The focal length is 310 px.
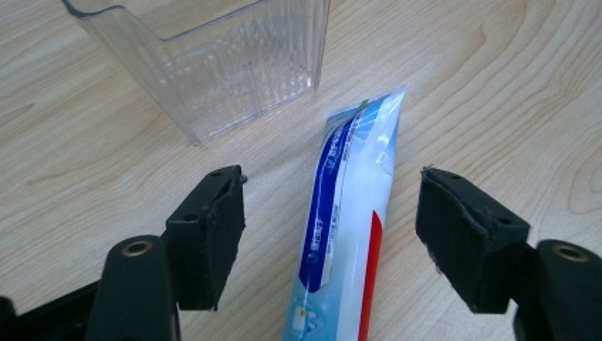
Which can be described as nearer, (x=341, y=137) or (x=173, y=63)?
(x=173, y=63)

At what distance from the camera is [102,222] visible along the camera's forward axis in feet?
0.606

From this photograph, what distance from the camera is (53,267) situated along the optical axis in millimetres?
175

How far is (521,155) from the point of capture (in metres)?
0.197

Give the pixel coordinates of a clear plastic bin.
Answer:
[215, 64]

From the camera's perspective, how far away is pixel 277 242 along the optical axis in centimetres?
17.9

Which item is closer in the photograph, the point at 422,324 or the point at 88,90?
the point at 422,324

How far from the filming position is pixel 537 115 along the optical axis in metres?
0.208

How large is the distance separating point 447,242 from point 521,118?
0.174 meters

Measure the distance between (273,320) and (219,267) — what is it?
0.102 m

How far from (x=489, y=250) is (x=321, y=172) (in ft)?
0.302

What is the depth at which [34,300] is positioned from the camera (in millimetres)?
169

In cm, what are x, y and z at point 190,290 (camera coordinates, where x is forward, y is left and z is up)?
(7.2, 2.6, -2.8)

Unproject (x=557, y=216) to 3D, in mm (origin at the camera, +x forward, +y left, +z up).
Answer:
(182, -153, -27)

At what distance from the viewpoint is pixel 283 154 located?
20.0 centimetres

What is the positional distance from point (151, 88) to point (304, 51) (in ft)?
0.277

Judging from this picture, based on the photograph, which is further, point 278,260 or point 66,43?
point 66,43

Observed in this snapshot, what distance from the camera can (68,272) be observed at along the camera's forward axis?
0.572 ft
